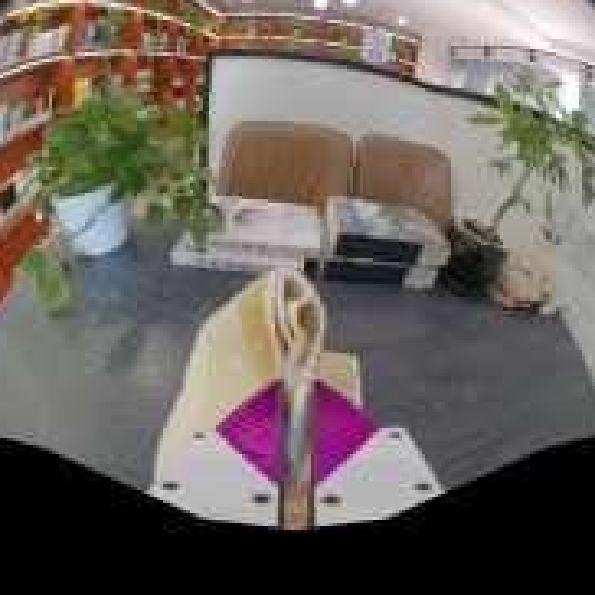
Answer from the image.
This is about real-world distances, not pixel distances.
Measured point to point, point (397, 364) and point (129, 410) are 0.328 m apart.
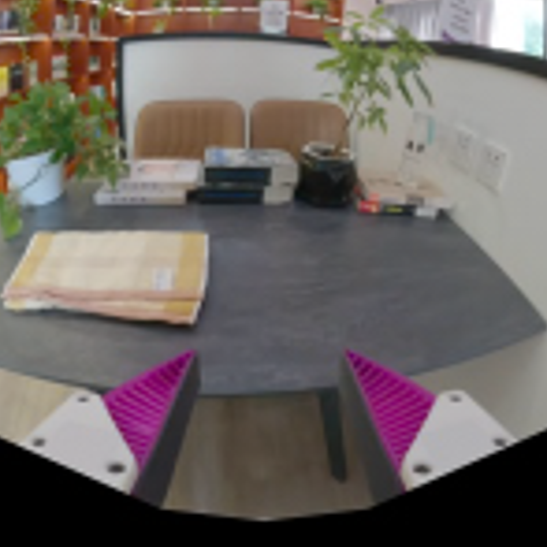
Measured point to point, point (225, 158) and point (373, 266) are 0.398 m apart.
